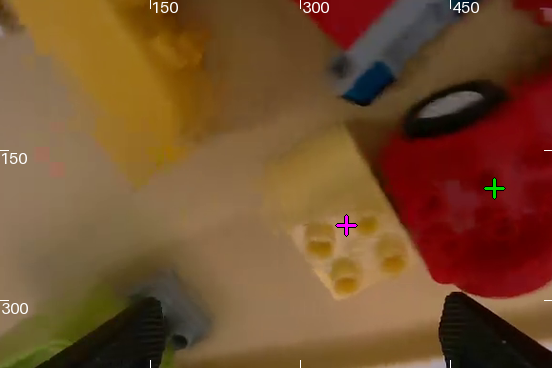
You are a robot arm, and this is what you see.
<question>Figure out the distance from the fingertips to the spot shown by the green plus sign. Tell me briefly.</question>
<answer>Looks like 0.062 m.</answer>
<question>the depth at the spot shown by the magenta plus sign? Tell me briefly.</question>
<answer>About 0.117 m.</answer>
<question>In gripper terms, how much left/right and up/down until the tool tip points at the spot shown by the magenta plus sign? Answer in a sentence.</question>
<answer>Move 0.014 m right and 0.009 m up to align with the spot shown by the magenta plus sign.</answer>
